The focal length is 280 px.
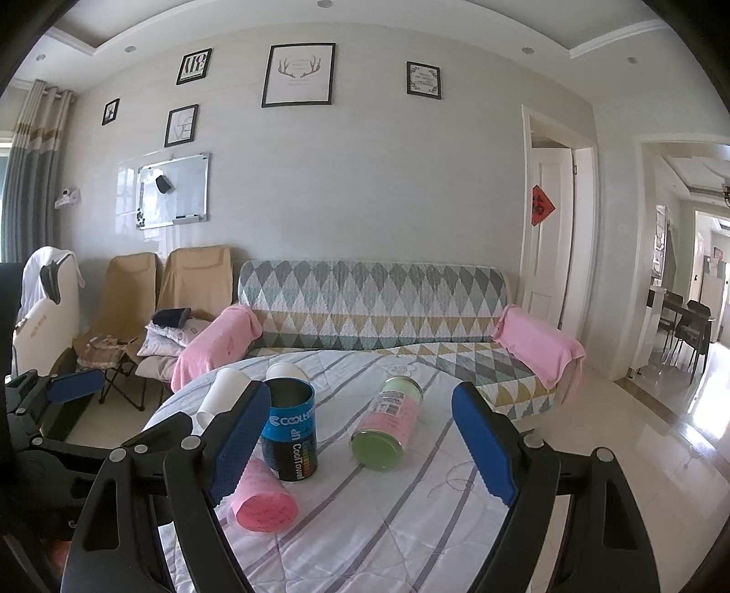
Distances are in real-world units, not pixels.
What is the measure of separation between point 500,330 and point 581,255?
1406 millimetres

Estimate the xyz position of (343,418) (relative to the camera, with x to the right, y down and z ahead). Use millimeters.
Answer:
(-24, 156, 396)

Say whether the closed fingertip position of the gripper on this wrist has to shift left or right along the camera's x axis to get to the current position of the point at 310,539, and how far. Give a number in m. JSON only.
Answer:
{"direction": "left", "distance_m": 0.048}

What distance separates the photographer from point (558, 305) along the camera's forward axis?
2256 mm

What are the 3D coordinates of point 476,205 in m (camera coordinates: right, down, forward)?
(0.747, -0.686, 1.607)

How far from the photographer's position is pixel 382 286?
150.2cm

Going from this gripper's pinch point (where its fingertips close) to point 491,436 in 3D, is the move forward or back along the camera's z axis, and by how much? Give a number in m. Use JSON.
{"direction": "back", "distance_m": 0.052}

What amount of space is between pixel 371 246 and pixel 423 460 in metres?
1.428

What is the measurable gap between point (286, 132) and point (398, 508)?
1.758 metres

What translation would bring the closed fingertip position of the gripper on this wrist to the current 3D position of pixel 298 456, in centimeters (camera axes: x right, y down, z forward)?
(-6.6, 11.5, 13.6)

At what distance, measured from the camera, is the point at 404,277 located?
60.45 inches

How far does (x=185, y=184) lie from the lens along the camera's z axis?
4.497 feet

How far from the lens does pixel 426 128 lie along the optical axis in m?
1.436

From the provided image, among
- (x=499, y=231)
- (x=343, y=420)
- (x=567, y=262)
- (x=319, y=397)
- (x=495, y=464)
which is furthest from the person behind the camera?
(x=567, y=262)

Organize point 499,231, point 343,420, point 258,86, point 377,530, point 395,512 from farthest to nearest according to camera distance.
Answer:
point 499,231, point 258,86, point 343,420, point 395,512, point 377,530

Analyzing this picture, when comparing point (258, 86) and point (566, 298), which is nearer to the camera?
point (258, 86)

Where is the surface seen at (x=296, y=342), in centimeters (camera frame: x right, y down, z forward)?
(-33.5, 15.5, 145.2)

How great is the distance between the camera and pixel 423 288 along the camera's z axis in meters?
1.522

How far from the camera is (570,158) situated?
5.873ft

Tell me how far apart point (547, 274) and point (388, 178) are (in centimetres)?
191.5

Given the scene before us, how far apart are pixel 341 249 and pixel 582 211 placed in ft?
7.339

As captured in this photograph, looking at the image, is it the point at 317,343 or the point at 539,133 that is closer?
the point at 317,343

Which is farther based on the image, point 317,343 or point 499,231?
point 499,231

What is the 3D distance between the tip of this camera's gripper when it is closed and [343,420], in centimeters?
29.0

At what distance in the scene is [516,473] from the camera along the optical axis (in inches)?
2.42

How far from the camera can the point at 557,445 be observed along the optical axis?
115.9 cm

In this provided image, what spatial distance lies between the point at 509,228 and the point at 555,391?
1.134 metres
